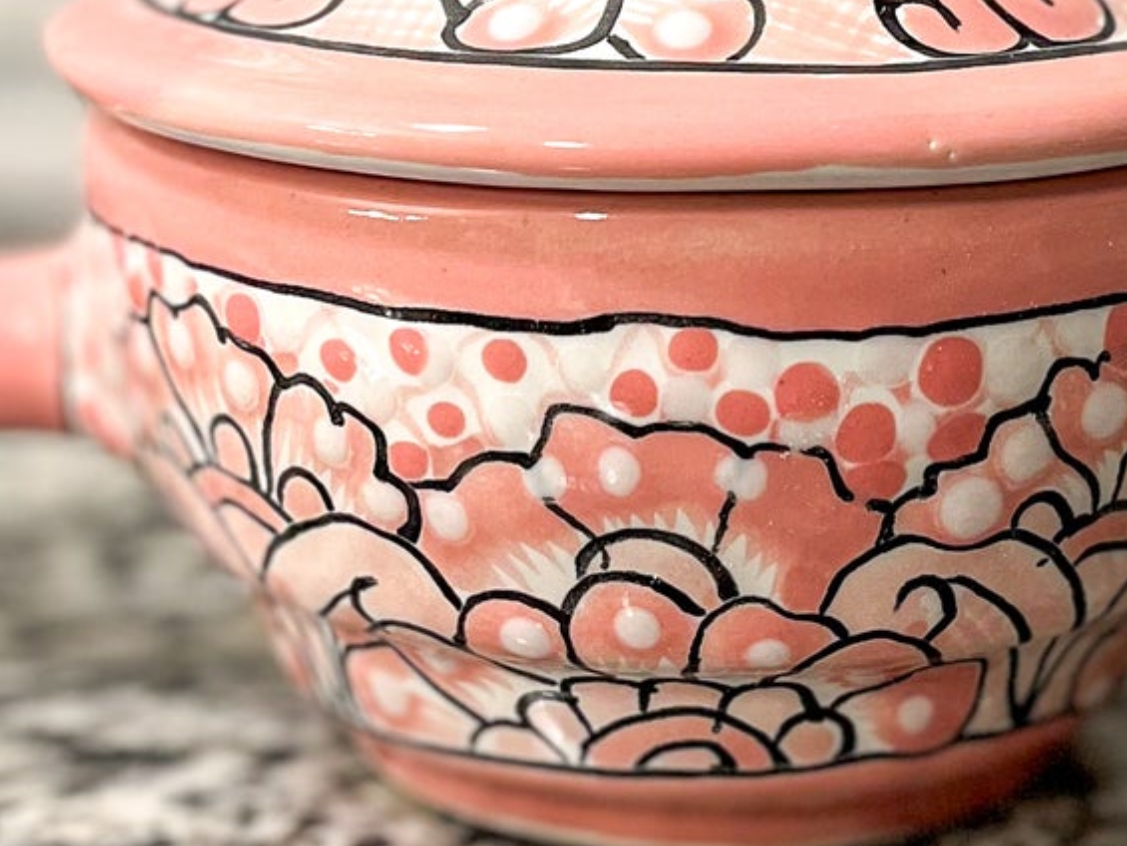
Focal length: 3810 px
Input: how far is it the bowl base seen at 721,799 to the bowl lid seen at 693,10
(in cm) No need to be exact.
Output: 8
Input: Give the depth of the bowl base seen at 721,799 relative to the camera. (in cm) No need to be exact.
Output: 40
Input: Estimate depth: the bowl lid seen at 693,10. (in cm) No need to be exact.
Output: 37
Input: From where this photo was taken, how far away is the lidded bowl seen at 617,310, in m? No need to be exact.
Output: 0.37
